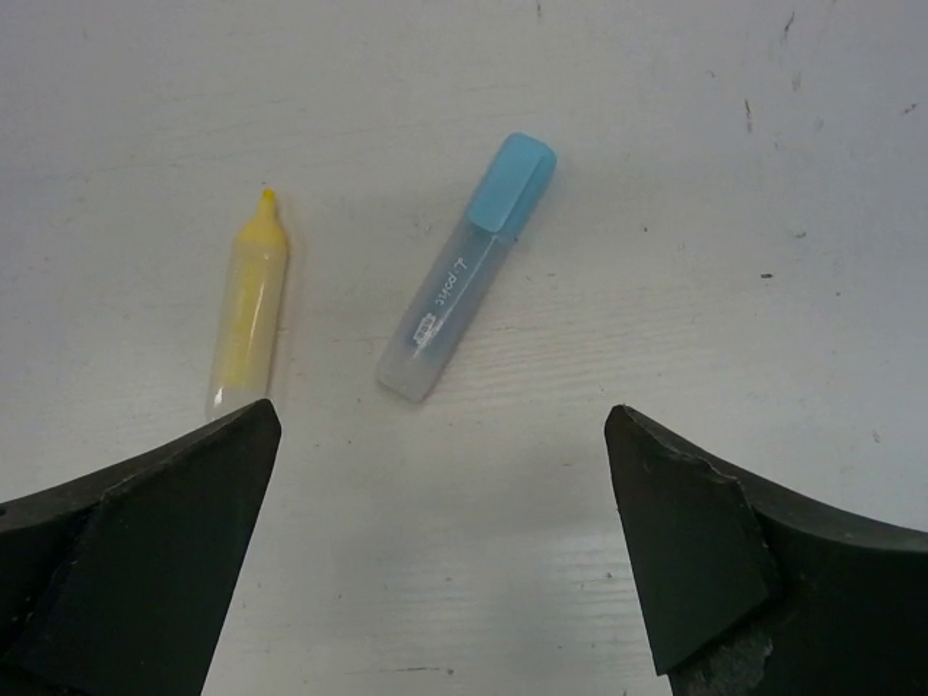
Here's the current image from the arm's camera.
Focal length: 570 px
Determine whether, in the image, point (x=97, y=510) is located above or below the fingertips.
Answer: below
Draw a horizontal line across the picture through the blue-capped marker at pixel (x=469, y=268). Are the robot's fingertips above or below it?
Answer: below
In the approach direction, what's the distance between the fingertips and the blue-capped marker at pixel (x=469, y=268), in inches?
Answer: 3.6
